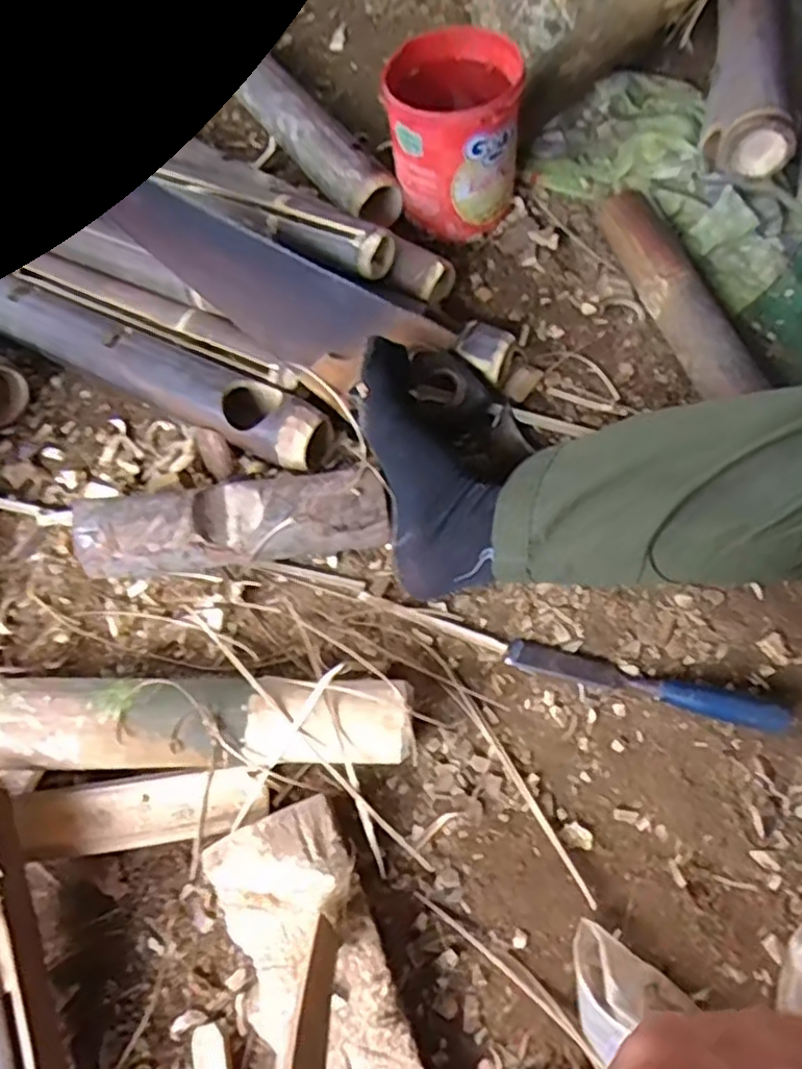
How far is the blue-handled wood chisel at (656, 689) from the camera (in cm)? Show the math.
Endpoints: (507, 650), (792, 722)
Real span ≈ 25.1 cm
Apparent span = √((792 − 507)² + (722 − 650)²) = 294 px
Focal length ≈ 690 px
Distance = focal length × real span ÷ apparent span = 690 × 25.1 ÷ 294 = 58.9 cm
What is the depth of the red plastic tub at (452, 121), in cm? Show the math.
Endpoints: (459, 25), (437, 239)
Real span ≈ 23.1 cm
Apparent span = √((459 − 437)² + (239 − 25)²) = 215 px
Distance = focal length × real span ÷ apparent span = 690 × 23.1 ÷ 215 = 74.1 cm
